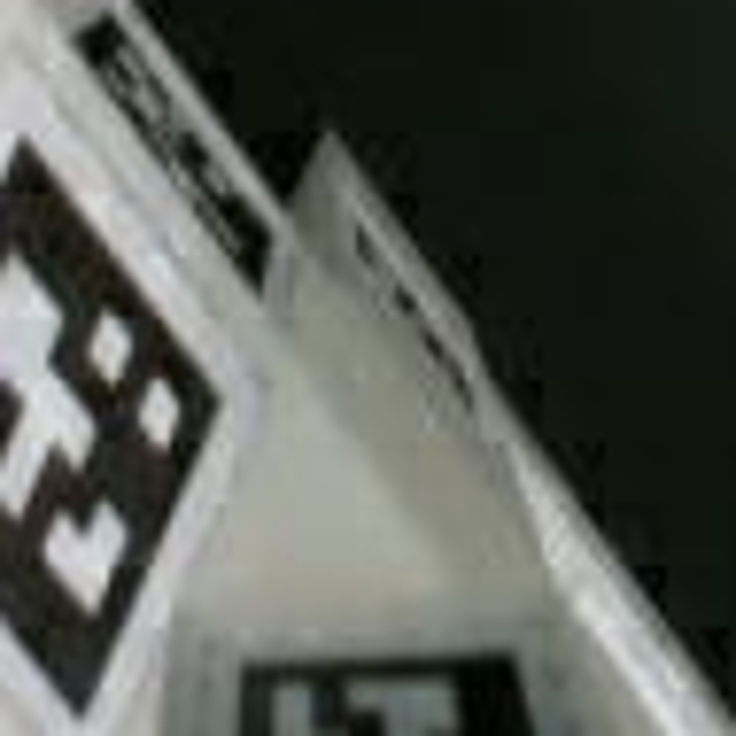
Q1. Need the closer of the spot at (166, 151) and the spot at (623, 34) to the camera.
A1. the spot at (166, 151)

Q2. Find the distance between the spot at (306, 158) and the camera.
A2. around 195 millimeters

Q3. How far does the spot at (724, 19) lie from the point of view of this shot?
A3. around 194 millimeters

